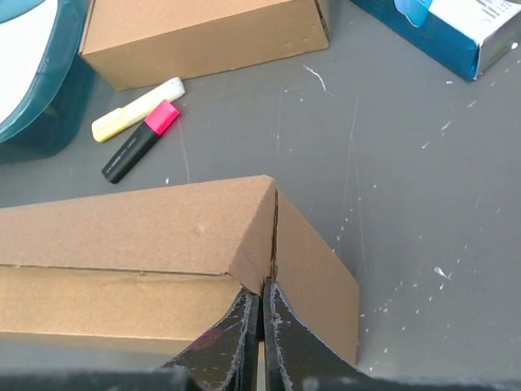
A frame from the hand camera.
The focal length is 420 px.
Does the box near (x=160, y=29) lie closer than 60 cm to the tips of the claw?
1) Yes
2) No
1

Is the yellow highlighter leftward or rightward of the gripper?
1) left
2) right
1

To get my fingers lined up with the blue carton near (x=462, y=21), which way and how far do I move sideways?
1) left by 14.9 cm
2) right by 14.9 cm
2

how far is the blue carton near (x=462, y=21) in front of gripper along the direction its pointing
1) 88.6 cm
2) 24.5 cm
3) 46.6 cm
2

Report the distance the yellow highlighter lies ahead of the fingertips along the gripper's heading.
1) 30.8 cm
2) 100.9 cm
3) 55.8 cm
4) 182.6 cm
1

